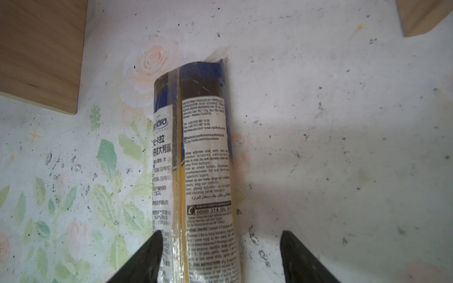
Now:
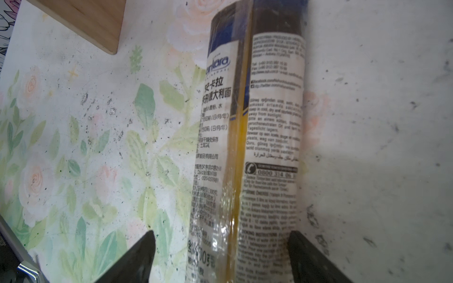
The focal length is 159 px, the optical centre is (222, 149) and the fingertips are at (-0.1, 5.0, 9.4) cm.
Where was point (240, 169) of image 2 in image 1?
[184, 212]
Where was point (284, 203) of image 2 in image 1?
[223, 234]
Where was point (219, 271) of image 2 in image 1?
out of view
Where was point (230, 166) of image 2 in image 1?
[176, 210]
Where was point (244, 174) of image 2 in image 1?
[186, 216]
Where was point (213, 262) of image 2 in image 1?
out of view
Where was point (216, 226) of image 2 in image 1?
[171, 265]
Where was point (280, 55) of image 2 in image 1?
[203, 114]
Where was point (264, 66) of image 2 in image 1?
[192, 125]
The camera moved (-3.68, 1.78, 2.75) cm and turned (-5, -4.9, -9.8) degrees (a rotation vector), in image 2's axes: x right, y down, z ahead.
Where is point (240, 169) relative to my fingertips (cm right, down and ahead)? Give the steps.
Same point in image 1: (184, 212)
Lens distortion: small
Corrected for the turn = (184, 212) rotated by (5, 4.9, 9.8) degrees = (190, 190)
Shift in x = 190 − 240 = -50 px
Pixels from centre = 190 − 222 = -32 px
Depth = (focal length × move right − pixels from centre × move ahead) / shift = (159 × (-3.68) − (-32) × 2.75) / (-50) = (-585.12 − (-88)) / (-50) = -497.12 / (-50) = 9.9 cm
Right of the camera = (x − centre x) × depth / focal length = (240 − 222) × 9.9 / 159 = 1.1 cm
Down from the camera = (y − centre y) × depth / focal length = (169 − 149) × 9.9 / 159 = 1.2 cm
Offset = (right, down, depth) − fingertips = (1.1, 1.2, 9.9) − (-0.1, 5.0, 9.4) = (1.2, -3.8, 0.5) cm
Between the fingers? no
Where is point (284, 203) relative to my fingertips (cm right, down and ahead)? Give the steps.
Same point in image 1: (223, 234)
Lens distortion: small
Corrected for the turn = (223, 234) rotated by (5, 4.9, 9.8) degrees = (223, 217)
Shift in x = 223 − 284 = -61 px
Pixels from centre = 223 − 222 = 1 px
Depth = (focal length × move right − pixels from centre × move ahead) / shift = (159 × (-3.68) − 1 × 2.75) / (-61) = (-585.12 − 2.75) / (-61) = -587.87 / (-61) = 9.6 cm
Right of the camera ≈ 3.8 cm
Down from the camera ≈ 3.1 cm
Offset = (right, down, depth) − fingertips = (3.8, 3.1, 9.6) − (-0.1, 5.0, 9.4) = (3.9, -1.9, 0.2) cm
Between the fingers? maybe
